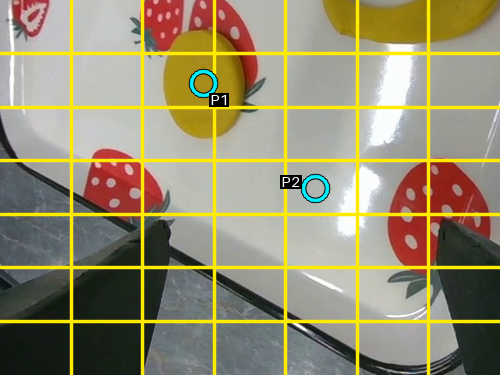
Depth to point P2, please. 21.6 cm
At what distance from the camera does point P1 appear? 22.9 cm
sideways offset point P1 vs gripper left by 5.1 cm
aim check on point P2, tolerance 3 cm no
